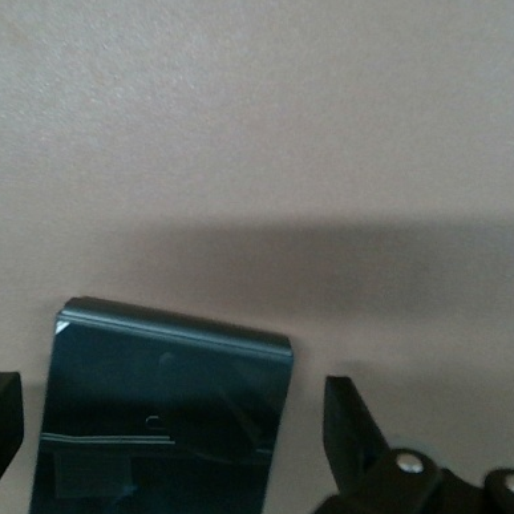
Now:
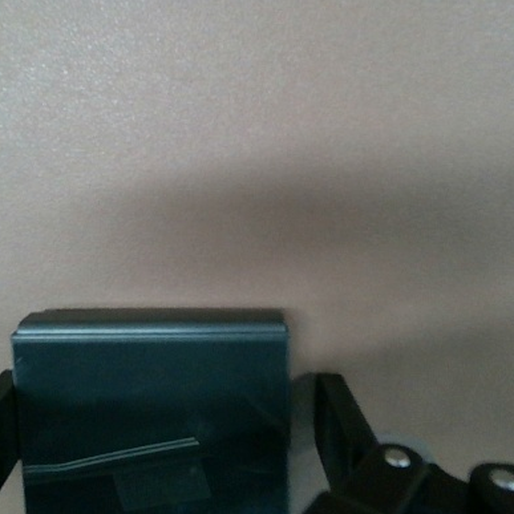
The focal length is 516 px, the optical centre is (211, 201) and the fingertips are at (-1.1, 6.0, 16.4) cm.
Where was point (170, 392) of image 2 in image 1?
[184, 390]
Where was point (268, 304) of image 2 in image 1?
[278, 330]
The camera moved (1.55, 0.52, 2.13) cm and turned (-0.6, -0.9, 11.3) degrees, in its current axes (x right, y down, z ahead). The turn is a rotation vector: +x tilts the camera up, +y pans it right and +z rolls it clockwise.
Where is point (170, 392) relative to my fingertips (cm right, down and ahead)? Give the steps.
In image 1: (184, 390)
Lens distortion: small
Without the rotation = (184, 390) rotated by (0.6, 0.9, -11.3) degrees = (229, 385)
Shift in x = 229 - 170 = 59 px
Pixels from centre = 229 - 211 = 18 px
Depth = (focal length · move right - pixels from centre · move ahead) / shift = (516 · 1.55 - 18 · 2.13) / 59 = (799.8 - 38.34) / 59 = 761.46 / 59 = 12.9 cm
Right of the camera = (x - centre x) · depth / focal length = (170 - 211) · 12.9 / 516 = -1.0 cm
Down from the camera = (y - centre y) · depth / focal length = (392 - 201) · 12.9 / 516 = 4.8 cm
Offset = (right, down, depth) - fingertips = (-1.0, 4.8, 12.9) - (-1.1, 6.0, 16.4) = (0.1, -1.2, -3.5) cm
Would the fingertips close on that exact spot? maybe
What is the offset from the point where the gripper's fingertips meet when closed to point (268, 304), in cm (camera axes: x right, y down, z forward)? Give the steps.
In image 1: (278, 330)
Lens distortion: small
Without the rotation = (278, 330) rotated by (0.6, 0.9, -11.3) degrees = (310, 308)
Shift in x = 310 - 268 = 42 px
Pixels from centre = 310 - 211 = 99 px
Depth = (focal length · move right - pixels from centre · move ahead) / shift = (516 · 1.55 - 99 · 2.13) / 42 = (799.8 - 210.87) / 42 = 588.93 / 42 = 14.0 cm
Right of the camera = (x - centre x) · depth / focal length = (268 - 211) · 14.0 / 516 = 1.5 cm
Down from the camera = (y - centre y) · depth / focal length = (304 - 201) · 14.0 / 516 = 2.8 cm
Offset = (right, down, depth) - fingertips = (1.5, 2.8, 14.0) - (-1.1, 6.0, 16.4) = (2.6, -3.2, -2.4) cm
Would the fingertips close on that exact spot? no
